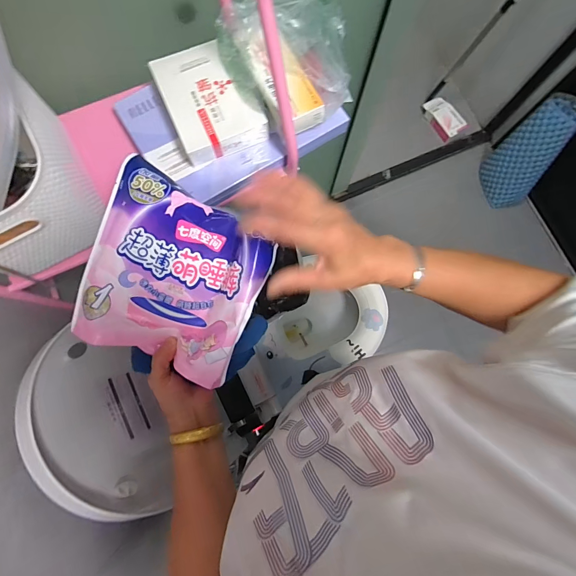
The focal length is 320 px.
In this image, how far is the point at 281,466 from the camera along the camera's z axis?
0.933 ft

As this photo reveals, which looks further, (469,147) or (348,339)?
(469,147)

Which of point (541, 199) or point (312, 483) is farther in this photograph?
point (541, 199)

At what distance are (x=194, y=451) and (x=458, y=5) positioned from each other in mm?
1843

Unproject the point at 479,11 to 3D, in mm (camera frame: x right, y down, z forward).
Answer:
(747, -1081, 1260)

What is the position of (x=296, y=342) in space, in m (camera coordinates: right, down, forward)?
(0.034, 0.204, 1.209)

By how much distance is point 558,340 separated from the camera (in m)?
0.260

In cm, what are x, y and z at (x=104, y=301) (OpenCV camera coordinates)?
(-21.0, 1.6, 36.9)

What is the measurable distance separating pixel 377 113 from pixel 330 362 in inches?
52.77

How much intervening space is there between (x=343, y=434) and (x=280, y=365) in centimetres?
63.4

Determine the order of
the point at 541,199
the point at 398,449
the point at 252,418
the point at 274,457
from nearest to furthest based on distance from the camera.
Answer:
the point at 398,449
the point at 274,457
the point at 252,418
the point at 541,199

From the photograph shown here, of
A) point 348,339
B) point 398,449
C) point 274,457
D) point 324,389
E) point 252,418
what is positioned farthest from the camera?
point 348,339

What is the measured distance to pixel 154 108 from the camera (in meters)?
0.490

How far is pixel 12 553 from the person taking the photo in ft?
1.156

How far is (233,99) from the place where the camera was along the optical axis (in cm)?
44.7

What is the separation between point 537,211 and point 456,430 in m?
1.663

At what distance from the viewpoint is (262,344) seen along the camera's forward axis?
0.900 meters

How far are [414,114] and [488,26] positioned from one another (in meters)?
0.397

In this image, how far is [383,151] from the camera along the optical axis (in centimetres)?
172.0

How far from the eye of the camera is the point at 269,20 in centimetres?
33.5

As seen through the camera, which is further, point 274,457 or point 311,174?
point 311,174

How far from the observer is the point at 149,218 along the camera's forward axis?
379 mm

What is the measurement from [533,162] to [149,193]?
1.514 meters
